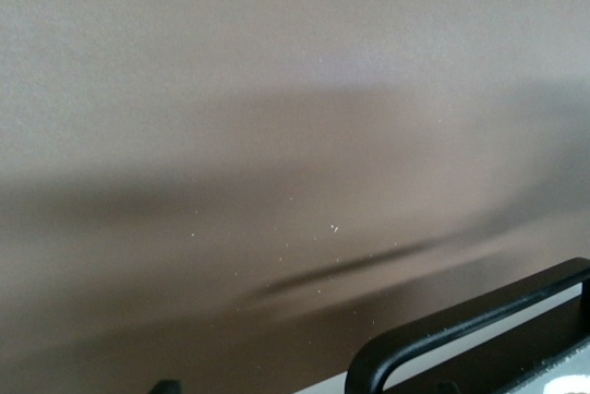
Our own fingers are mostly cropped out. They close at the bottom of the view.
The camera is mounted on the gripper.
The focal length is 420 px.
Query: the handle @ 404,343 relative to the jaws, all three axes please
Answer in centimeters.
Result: I'd say 3.6 cm to the right, 2.3 cm up and 1.0 cm back.
